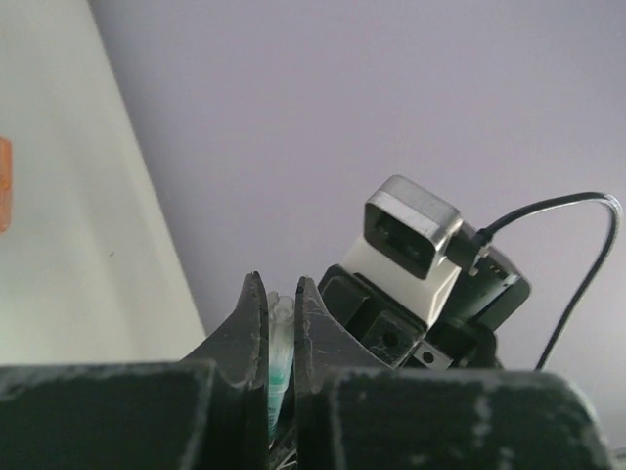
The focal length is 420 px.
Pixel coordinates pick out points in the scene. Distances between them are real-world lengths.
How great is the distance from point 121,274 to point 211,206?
0.813 feet

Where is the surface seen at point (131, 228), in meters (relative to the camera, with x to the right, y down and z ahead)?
(-0.246, -0.009, 0.555)

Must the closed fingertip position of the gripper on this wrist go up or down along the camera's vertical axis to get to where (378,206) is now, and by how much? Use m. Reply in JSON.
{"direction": "up", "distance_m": 0.033}

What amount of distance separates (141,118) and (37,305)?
44.4cm

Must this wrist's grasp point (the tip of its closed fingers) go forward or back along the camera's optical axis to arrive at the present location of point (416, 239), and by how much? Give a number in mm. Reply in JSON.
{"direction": "forward", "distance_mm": 65}

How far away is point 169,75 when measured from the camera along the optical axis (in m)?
0.702

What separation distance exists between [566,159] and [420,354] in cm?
56.5

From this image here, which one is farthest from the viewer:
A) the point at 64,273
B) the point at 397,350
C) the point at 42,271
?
the point at 64,273

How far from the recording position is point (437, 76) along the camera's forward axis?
26.72 inches

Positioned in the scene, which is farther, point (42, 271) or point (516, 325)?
point (516, 325)

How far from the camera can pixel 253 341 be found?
0.089m

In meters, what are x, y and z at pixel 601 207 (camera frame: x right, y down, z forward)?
(0.450, -0.044, 0.680)

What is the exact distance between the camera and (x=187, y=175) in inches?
28.18

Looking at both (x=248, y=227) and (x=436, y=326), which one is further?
(x=248, y=227)

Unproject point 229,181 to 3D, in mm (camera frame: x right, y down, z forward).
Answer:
(-144, -91, 714)

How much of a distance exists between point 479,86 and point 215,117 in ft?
1.412

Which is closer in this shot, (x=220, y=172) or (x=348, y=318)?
(x=348, y=318)

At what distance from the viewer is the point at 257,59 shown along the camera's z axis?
69.3cm

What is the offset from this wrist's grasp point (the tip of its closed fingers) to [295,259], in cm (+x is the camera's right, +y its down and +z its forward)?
(-2.0, 2.4, 57.2)

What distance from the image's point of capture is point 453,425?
0.103 feet

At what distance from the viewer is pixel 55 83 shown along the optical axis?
0.478 m

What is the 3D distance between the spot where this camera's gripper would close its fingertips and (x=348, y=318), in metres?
0.095

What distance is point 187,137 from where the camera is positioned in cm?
71.0

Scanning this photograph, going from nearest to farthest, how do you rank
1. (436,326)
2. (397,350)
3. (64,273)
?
(397,350)
(436,326)
(64,273)

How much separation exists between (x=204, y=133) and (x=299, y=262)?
10.77 inches

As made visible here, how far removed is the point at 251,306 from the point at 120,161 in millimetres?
545

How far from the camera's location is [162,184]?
28.29 inches
